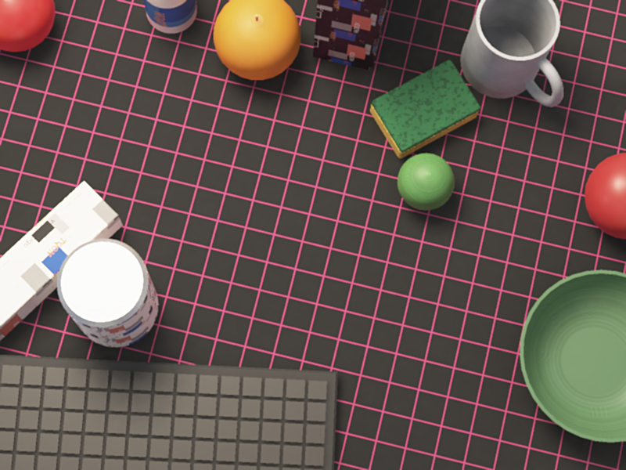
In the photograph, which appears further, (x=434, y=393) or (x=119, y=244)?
(x=434, y=393)

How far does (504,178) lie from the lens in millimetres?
1230

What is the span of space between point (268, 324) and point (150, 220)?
143 millimetres

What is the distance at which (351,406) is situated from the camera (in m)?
1.175

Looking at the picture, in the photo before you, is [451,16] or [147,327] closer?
[147,327]

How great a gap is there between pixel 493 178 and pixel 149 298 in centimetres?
34.1

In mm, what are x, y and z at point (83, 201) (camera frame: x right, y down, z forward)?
(-202, -29, 1174)

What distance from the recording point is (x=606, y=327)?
1195mm

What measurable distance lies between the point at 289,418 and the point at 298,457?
0.034m

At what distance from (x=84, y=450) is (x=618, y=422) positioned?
1.519 ft

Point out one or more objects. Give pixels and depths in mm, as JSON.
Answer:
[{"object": "keyboard", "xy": [163, 416], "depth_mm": 1154}, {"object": "can", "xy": [108, 292], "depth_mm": 1081}]

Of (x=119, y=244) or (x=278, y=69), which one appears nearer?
(x=119, y=244)

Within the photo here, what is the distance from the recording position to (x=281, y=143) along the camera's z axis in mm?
1232

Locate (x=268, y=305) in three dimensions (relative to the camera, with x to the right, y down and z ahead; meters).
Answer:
(-0.040, 0.063, 1.195)

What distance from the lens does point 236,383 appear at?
1.160 metres

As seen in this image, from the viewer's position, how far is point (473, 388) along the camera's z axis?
3.881 ft

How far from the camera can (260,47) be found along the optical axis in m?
1.182

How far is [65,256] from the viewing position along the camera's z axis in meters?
1.162
